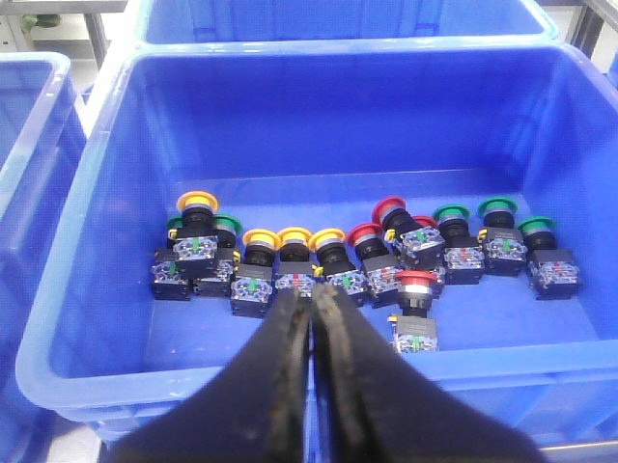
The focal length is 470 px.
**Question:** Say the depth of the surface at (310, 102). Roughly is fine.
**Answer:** 48 cm

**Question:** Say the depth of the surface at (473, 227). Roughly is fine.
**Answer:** 51 cm

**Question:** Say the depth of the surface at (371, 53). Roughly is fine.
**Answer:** 45 cm

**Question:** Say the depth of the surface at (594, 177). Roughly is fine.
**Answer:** 42 cm

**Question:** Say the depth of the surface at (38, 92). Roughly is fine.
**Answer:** 45 cm

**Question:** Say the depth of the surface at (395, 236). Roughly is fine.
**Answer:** 44 cm

